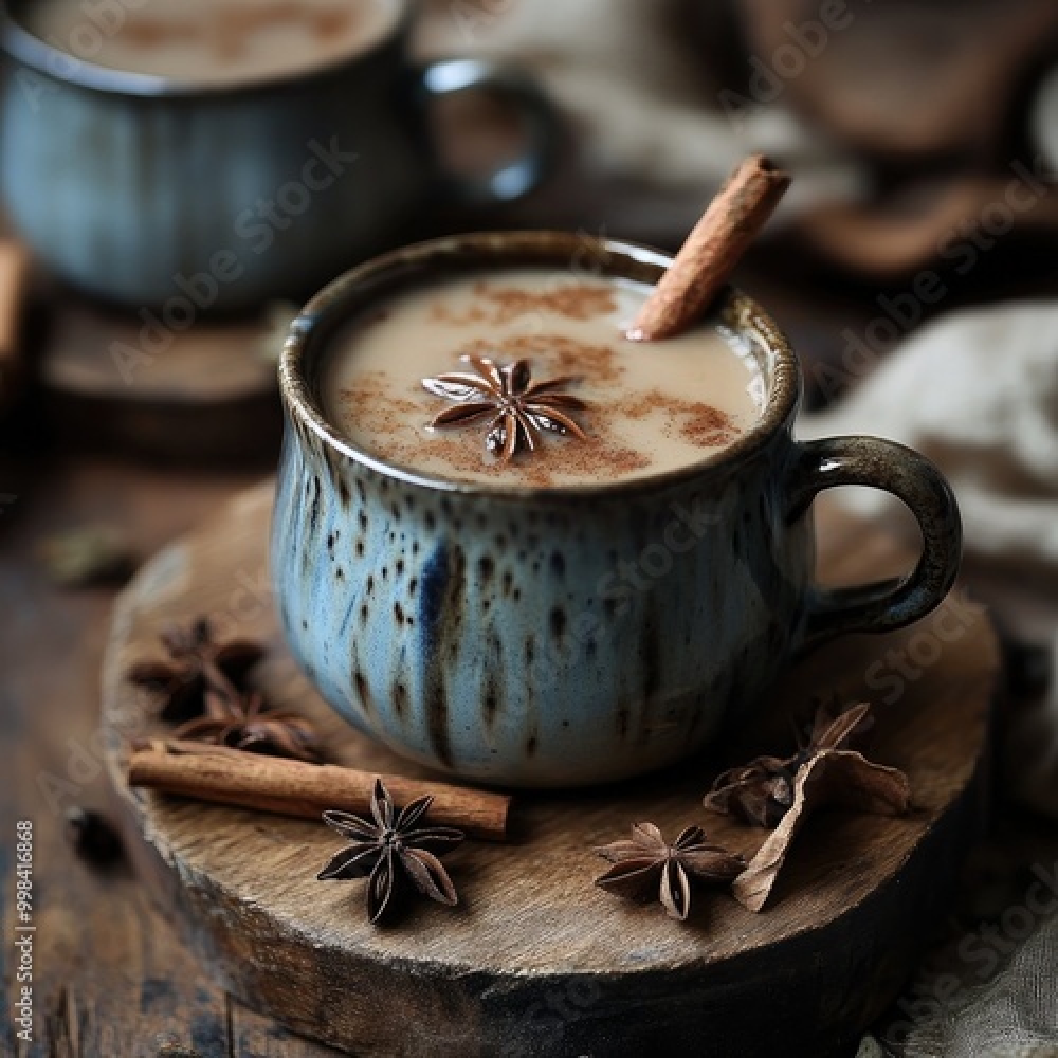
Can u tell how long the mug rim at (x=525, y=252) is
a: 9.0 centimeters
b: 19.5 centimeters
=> a
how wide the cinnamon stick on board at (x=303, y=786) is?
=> 0.9 centimeters
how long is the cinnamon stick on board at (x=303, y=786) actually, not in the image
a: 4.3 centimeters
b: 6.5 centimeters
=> b
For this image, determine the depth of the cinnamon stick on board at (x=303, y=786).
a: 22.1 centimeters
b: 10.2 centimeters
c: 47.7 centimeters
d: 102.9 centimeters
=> c
